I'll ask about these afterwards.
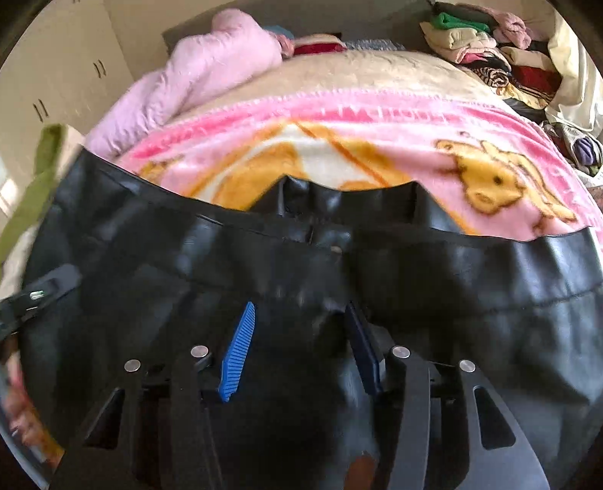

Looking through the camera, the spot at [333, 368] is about 10 centimetres away.
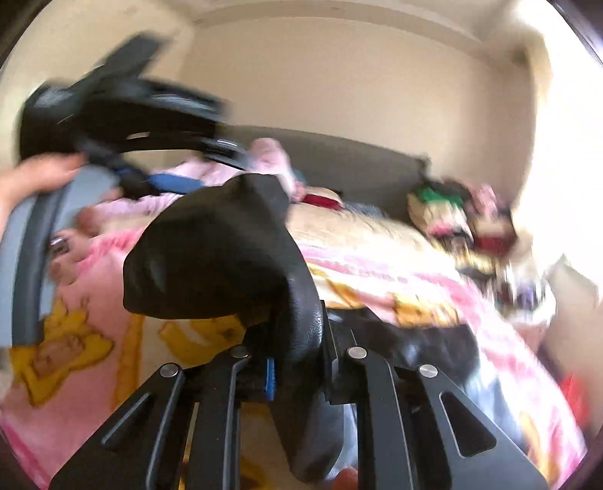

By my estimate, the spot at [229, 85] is 210 centimetres from the camera.
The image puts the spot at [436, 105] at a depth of 181 centimetres.
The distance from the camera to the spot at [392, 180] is 190 centimetres.
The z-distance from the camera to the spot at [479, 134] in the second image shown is 176 centimetres.
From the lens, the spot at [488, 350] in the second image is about 28 centimetres away.
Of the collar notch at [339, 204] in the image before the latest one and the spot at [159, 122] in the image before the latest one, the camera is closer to the collar notch at [339, 204] in the image before the latest one.
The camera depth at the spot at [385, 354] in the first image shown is 7 centimetres.
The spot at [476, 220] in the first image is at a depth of 17 centimetres.
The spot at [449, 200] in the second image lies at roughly 145 centimetres from the camera.
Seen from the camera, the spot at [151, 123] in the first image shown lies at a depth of 57 centimetres.
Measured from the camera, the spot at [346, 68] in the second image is 191 centimetres away.
